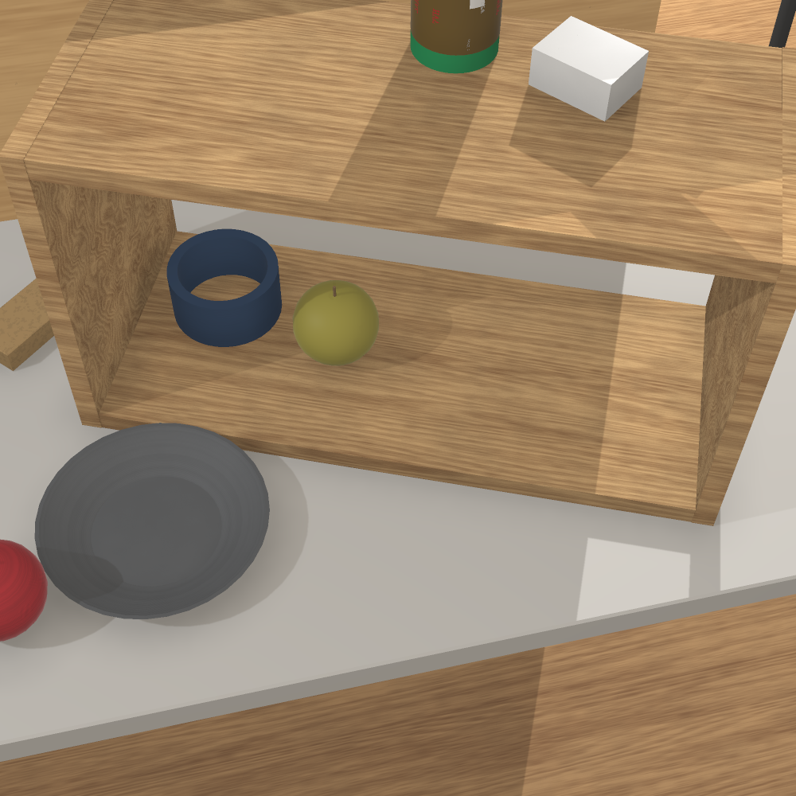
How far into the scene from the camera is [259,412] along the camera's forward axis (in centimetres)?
102.4

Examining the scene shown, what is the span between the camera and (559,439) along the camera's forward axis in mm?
1009

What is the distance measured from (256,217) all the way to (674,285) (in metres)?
0.394

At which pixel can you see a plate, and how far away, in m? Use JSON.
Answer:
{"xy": [152, 520], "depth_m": 0.973}

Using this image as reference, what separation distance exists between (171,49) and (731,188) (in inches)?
15.61

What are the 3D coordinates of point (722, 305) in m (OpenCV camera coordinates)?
(0.257, -0.074, 0.995)

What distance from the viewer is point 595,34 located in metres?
0.848

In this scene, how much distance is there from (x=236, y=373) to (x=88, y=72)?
11.24 inches

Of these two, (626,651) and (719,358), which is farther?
(626,651)

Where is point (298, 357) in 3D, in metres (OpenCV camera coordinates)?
(-0.084, -0.035, 1.061)

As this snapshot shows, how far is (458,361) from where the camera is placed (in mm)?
1059

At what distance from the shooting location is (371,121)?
83.6 centimetres

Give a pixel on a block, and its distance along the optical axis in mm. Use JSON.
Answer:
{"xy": [587, 68], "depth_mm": 825}

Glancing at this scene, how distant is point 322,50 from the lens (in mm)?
883

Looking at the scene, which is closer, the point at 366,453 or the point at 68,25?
the point at 366,453

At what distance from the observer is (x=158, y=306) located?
1.096m

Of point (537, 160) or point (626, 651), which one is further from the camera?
point (626, 651)

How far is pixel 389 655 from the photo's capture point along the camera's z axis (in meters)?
0.909

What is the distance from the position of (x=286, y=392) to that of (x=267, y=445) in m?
0.052
